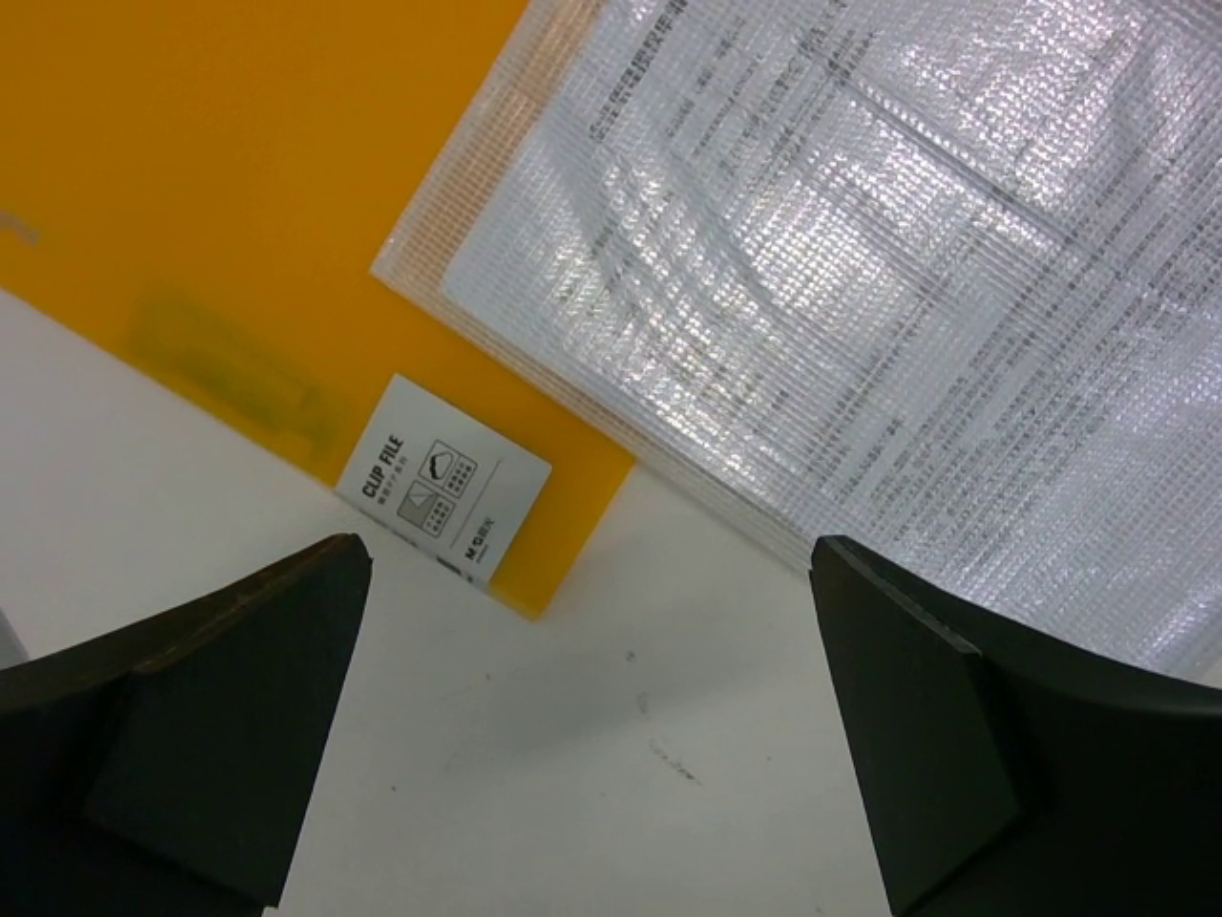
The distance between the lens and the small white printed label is 28.5 centimeters.
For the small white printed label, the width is 6.9 centimeters.
